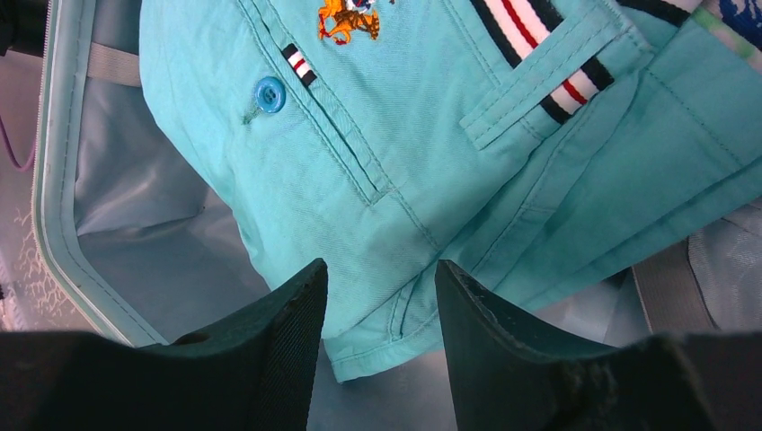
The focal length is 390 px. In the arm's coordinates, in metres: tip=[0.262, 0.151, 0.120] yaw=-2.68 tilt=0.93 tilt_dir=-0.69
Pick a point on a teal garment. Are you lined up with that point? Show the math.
Teal garment: pixel (413, 165)
Spot straight below the gripper: (402, 261)
Error right in the picture ≈ 0.010 m
Error up in the picture ≈ 0.038 m
Picture right, in the arm's axes = (cos(yaw), sin(yaw)) = (cos(-2.68), sin(-2.68)) = (-0.895, -0.445)
Picture up, in the arm's axes = (-sin(yaw), cos(yaw)) = (0.445, -0.895)
Move = error right × picture right + error up × picture up = 0.010 × (-0.895, -0.445) + 0.038 × (0.445, -0.895) = (0.008, -0.038) m
Target = tip + move = (0.262, 0.151) + (0.008, -0.038) = (0.270, 0.113) m
Length of the move = √(0.008² + (-0.038)²) = 0.039 m
Lined up (within 0.02 m)? 0.039 ≥ 0.02, so no
